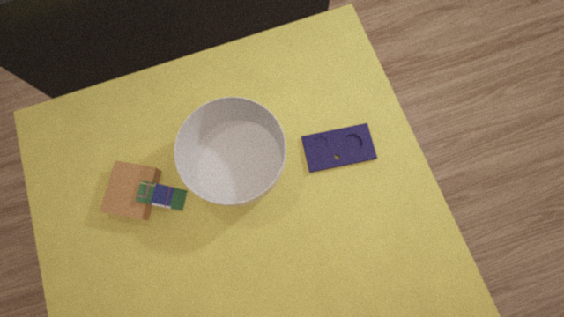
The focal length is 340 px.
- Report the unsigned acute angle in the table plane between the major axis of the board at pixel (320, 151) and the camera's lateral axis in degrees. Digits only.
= 12
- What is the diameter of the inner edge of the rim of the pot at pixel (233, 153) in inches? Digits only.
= 9.1
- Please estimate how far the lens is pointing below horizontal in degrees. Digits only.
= 76
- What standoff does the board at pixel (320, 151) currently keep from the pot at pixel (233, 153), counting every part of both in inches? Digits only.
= 2.1
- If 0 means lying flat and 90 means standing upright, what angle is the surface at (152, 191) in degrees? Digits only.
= 28
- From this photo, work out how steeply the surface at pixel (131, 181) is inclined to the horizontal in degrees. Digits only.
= 0
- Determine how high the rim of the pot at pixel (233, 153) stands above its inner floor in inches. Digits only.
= 4.6
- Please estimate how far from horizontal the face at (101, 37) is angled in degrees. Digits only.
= 90
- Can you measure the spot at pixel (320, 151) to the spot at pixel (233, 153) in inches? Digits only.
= 8.3
